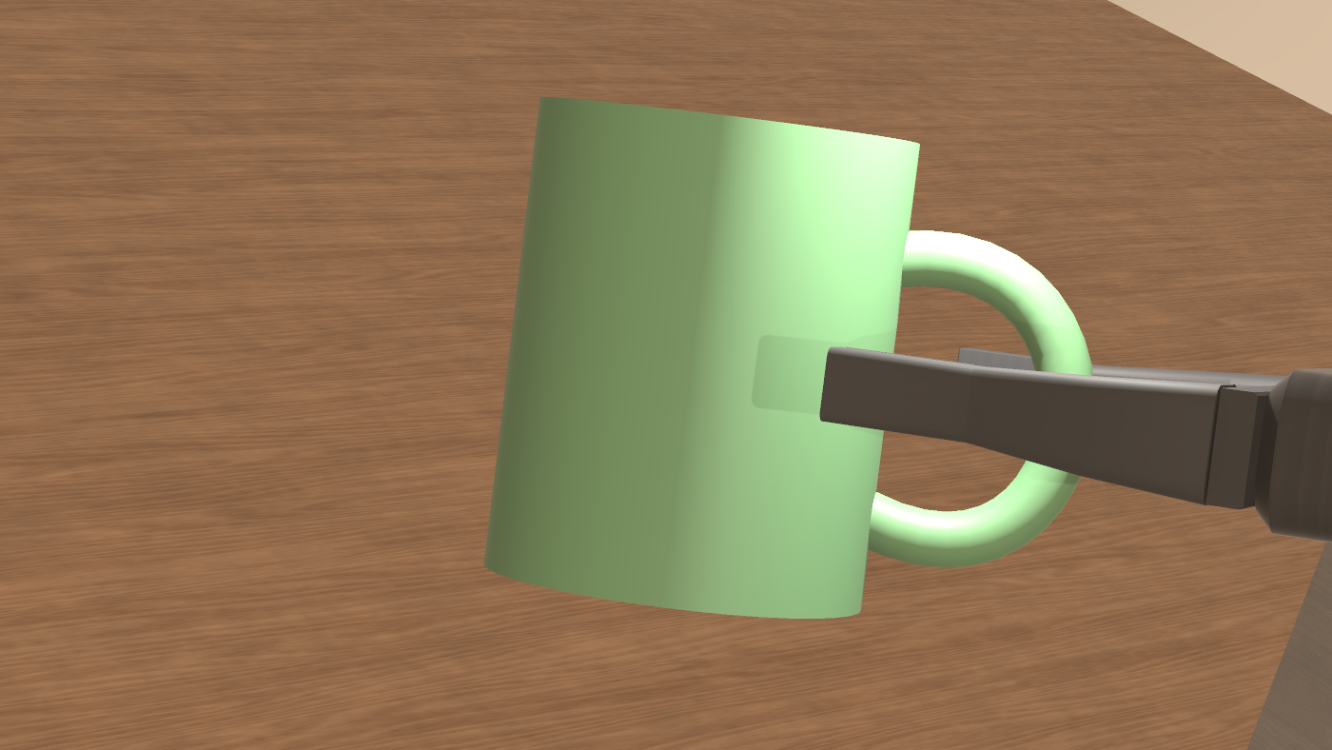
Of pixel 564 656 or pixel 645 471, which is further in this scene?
pixel 564 656

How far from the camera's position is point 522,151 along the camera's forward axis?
4028 mm

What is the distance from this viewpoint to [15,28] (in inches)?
155.00

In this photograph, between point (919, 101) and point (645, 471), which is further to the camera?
point (919, 101)

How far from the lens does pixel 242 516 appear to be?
2.899m

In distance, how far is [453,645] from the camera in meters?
2.782

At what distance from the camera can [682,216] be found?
22.16 inches

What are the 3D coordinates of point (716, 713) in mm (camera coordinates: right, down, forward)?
(42, 282, 2800)

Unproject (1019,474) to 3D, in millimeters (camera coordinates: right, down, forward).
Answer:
(63, 18, 594)

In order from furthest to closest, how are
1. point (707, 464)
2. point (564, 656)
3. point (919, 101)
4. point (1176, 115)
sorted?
point (1176, 115) > point (919, 101) > point (564, 656) > point (707, 464)

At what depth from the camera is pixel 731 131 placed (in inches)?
22.10

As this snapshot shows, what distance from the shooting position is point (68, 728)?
248.7cm

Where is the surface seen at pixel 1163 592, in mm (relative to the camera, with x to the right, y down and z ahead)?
(490, 214, 3306)

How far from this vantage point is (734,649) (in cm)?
292.2

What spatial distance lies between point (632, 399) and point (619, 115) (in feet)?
0.157

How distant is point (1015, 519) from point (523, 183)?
131.85 inches

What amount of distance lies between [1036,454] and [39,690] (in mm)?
2091

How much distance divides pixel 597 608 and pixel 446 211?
939 mm

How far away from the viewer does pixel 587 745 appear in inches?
105.71

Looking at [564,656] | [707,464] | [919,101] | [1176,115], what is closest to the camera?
[707,464]

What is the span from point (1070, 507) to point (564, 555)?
2911mm

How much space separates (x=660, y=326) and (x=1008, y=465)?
9.738ft
